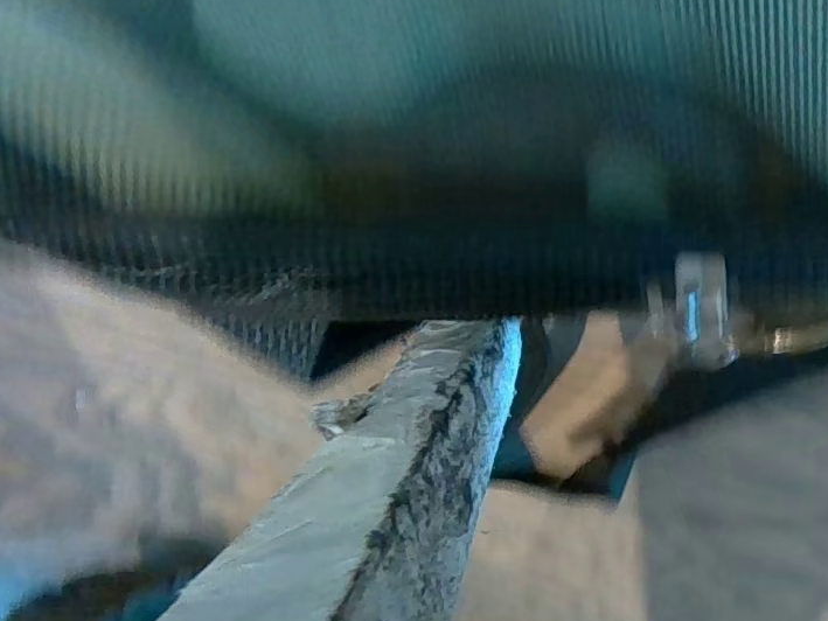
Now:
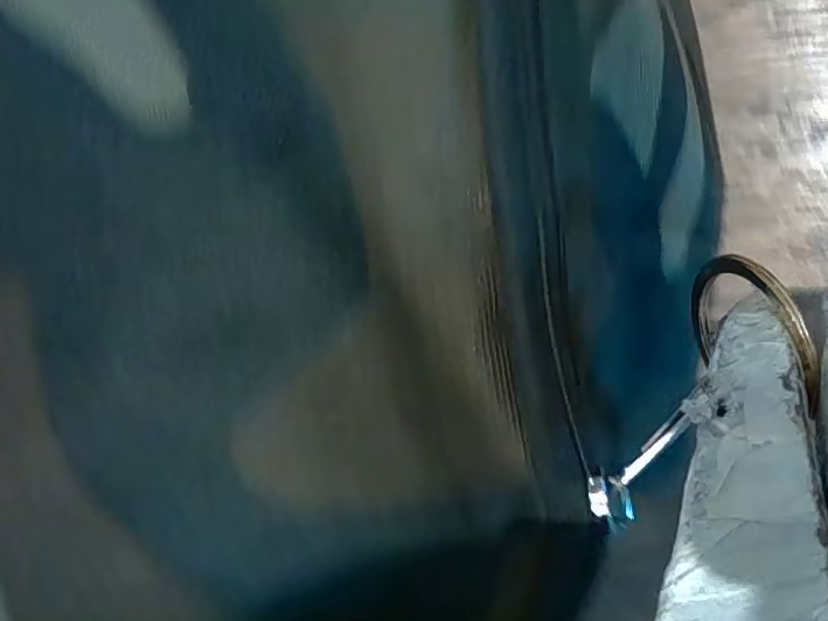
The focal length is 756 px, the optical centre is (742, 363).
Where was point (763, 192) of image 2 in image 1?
out of view
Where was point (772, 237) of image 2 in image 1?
out of view
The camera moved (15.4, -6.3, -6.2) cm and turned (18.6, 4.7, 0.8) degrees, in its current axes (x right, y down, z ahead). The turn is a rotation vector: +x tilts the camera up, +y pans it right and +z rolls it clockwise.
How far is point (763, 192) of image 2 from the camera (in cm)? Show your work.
In image 1: out of view, so can't triangulate
Depth by eye ≈ 26.1 cm
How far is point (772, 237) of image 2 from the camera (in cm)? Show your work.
In image 1: out of view, so can't triangulate
Depth by eye ≈ 26.4 cm
